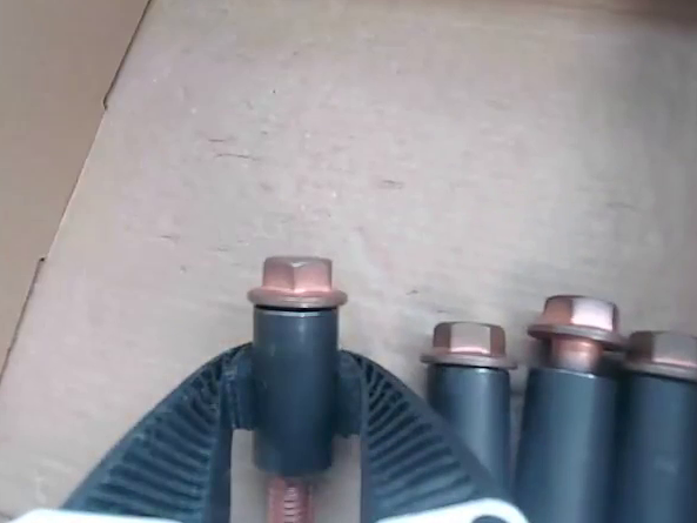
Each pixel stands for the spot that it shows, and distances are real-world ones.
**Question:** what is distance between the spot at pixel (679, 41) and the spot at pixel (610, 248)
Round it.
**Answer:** 6 centimetres.

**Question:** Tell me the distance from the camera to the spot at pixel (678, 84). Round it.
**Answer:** 14 centimetres.

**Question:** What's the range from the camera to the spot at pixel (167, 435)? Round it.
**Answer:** 9 centimetres.

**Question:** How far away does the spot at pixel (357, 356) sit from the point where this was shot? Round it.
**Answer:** 12 centimetres.

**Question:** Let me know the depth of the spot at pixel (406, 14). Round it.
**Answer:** 16 centimetres.

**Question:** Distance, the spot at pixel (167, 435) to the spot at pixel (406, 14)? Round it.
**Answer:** 14 centimetres.

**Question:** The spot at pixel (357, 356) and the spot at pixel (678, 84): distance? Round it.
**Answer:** 11 centimetres.

